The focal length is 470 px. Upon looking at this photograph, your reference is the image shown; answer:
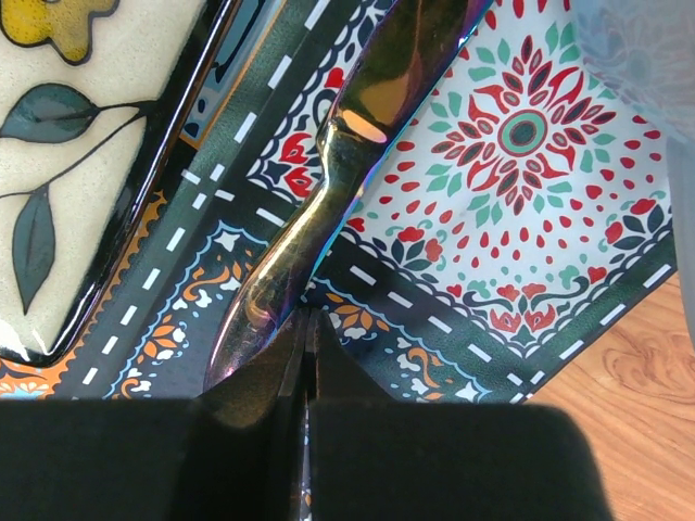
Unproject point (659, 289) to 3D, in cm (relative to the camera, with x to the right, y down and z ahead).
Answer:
(9.9, 0.9, 15.1)

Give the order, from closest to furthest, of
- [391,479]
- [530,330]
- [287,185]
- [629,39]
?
1. [391,479]
2. [629,39]
3. [287,185]
4. [530,330]

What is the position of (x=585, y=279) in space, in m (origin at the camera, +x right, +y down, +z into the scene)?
(0.071, 0.006, 0.142)

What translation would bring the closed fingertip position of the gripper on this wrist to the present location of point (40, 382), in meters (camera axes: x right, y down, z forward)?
(-0.097, 0.025, 0.012)

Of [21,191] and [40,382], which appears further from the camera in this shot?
[40,382]

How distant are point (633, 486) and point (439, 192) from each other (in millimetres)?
160

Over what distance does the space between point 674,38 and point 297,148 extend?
3.21 inches

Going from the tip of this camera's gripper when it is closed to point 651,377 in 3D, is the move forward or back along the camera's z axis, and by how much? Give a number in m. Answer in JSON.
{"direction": "forward", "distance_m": 0.019}

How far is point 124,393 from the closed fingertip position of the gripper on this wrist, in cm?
7.6

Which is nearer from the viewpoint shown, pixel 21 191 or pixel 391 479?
pixel 391 479

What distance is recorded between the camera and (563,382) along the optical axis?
169 mm

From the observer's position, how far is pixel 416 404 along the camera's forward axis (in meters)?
0.03

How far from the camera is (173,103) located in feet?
0.33

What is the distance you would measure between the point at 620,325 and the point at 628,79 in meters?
0.09

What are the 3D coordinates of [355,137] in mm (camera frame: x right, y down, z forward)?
(2, -31, 116)

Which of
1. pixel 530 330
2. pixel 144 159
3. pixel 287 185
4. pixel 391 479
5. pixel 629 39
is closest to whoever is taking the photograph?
pixel 391 479

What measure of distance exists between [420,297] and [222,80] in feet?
0.28

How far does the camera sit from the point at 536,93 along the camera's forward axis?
0.386ft

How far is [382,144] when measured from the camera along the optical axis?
11.8 cm

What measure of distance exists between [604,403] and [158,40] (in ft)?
0.60

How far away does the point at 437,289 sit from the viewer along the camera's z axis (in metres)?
0.14

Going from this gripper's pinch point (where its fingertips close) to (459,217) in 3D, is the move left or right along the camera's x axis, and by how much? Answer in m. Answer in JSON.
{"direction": "right", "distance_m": 0.044}

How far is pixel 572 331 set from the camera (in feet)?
0.48

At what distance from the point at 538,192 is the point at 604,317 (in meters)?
0.05

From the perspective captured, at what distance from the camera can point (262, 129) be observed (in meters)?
0.12

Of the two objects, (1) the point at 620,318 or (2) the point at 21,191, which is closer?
(2) the point at 21,191

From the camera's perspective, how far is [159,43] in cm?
9.7
